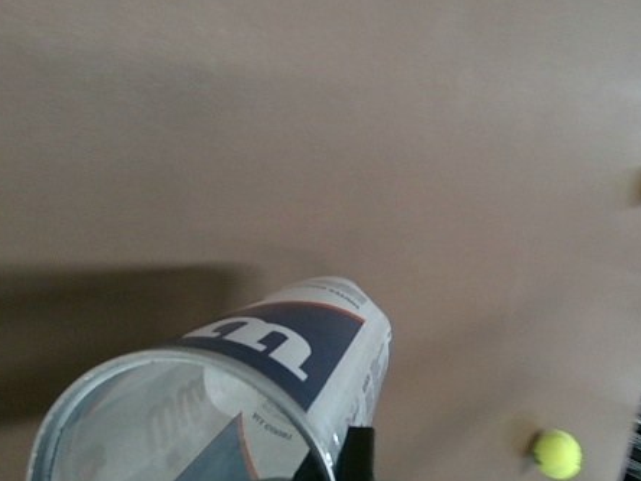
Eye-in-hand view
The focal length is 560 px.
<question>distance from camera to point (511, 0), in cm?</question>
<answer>I'd say 47 centimeters.</answer>
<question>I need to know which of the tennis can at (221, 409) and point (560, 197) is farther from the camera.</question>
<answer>Point (560, 197) is deeper.</answer>
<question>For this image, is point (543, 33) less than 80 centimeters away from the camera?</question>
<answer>Yep</answer>
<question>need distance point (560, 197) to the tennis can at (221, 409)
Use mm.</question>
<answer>It comes to 547 millimeters.</answer>
